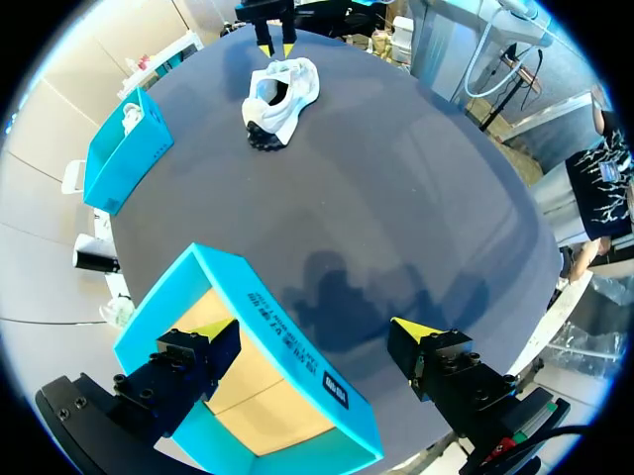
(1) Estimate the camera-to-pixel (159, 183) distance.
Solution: It's about 41.6 cm away.
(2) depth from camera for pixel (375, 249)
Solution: About 33.9 cm.
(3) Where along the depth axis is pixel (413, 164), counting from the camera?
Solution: Estimated at 36.2 cm.
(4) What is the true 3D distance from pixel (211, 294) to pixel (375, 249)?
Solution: 30.4 cm or so.
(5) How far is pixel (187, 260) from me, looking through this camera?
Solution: Depth: 22.6 cm.
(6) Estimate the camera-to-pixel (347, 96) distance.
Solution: I'd estimate 40.9 cm.
